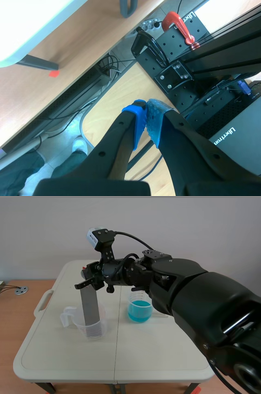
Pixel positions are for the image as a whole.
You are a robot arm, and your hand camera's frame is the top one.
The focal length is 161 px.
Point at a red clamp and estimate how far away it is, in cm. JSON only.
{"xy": [178, 25], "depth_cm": 39.4}
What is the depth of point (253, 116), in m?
0.345
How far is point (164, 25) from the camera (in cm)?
44.1
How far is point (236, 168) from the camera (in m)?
0.060
